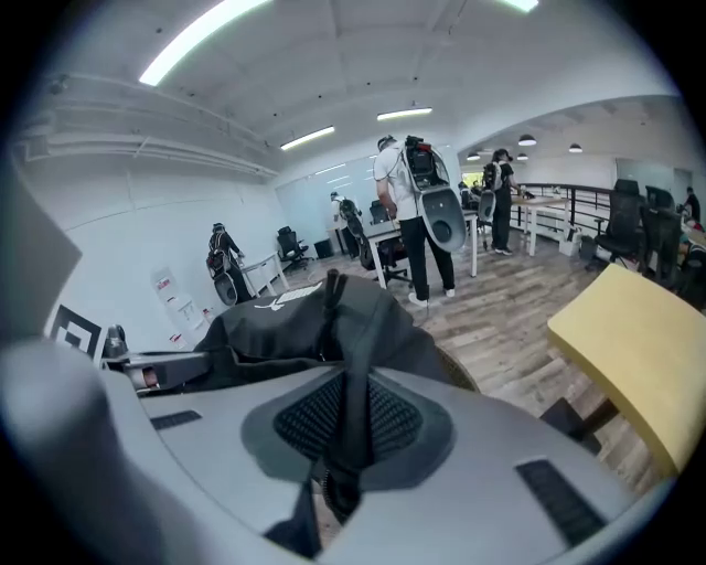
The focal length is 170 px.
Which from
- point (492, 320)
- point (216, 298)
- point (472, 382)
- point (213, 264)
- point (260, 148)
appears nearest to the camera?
point (472, 382)

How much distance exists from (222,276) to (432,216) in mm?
2520

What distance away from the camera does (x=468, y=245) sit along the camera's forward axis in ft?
8.996

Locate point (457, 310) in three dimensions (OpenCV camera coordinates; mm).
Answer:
(937, 253, 1410)

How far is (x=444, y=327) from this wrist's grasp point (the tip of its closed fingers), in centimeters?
143.6

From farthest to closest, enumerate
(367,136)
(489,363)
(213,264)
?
(367,136) → (213,264) → (489,363)

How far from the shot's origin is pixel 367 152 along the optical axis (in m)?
3.974

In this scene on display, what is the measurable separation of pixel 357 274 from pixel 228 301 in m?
2.051

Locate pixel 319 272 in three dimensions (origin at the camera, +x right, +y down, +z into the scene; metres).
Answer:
(-0.831, -0.255, 3.573)

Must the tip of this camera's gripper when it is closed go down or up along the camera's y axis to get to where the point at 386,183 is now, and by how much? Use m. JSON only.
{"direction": "up", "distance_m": 0.834}

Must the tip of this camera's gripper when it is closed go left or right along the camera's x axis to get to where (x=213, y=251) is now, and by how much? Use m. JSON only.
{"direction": "left", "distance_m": 1.956}

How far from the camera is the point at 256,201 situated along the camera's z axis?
360.2cm

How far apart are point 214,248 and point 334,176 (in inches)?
148.39

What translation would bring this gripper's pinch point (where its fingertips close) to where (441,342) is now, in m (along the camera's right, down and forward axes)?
(0.661, 0.404, 1.058)

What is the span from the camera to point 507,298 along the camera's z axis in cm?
130.4

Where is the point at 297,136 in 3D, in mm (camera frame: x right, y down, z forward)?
(-1608, -3958, 3439)

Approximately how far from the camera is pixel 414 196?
1146 millimetres

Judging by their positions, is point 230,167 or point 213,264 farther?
point 230,167

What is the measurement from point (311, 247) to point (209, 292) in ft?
10.919

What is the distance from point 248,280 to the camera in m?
2.956

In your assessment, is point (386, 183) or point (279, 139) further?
point (279, 139)

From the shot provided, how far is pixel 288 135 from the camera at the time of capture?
3.306 metres

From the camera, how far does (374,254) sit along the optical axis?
5.419ft

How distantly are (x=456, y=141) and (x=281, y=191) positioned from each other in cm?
551.1

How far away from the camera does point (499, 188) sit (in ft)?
5.821

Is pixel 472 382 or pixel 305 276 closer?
pixel 472 382

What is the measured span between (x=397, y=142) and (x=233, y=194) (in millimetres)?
3589
